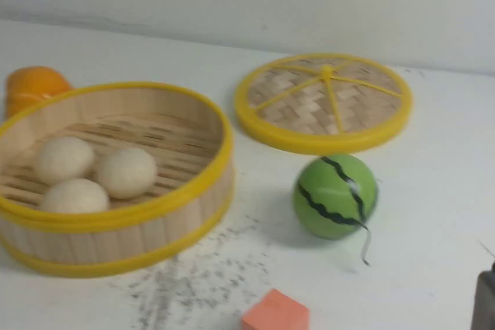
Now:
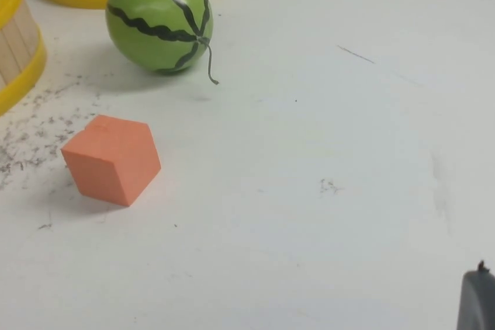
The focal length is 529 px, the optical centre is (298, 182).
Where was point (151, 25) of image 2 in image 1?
[328, 211]
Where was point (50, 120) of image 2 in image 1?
[228, 261]
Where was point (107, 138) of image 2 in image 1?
[275, 317]
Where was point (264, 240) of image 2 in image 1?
out of view
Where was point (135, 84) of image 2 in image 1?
[300, 241]
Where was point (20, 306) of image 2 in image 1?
out of view
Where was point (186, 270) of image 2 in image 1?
out of view
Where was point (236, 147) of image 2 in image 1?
out of view
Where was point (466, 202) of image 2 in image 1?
out of view
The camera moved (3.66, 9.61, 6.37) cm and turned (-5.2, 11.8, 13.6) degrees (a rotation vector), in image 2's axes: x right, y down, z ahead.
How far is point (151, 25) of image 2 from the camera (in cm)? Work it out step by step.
Same point in image 1: (328, 211)
Lens distortion: small
Without the rotation = (328, 211) rotated by (5.2, -11.8, -13.6) degrees = (220, 168)
Parallax in y = 168 − 25 = 143 px
Pixels from centre = 168 − 182 = -14 px
Depth = (focal length × move down − pixels from centre × move ahead) / parallax = (529 × 9.61 − (-14) × 6.37) / 143 = (5083.69 − (-89.18)) / 143 = 5172.87 / 143 = 36.2 cm
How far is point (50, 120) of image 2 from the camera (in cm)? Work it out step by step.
Same point in image 1: (228, 261)
Lens distortion: small
Without the rotation = (228, 261) rotated by (5.2, -11.8, -13.6) degrees = (131, 243)
Parallax in y = 243 − 120 = 123 px
Pixels from centre = 243 − 182 = 61 px
Depth = (focal length × move down − pixels from centre × move ahead) / parallax = (529 × 9.61 − 61 × 6.37) / 123 = (5083.69 − 388.57) / 123 = 4695.12 / 123 = 38.2 cm
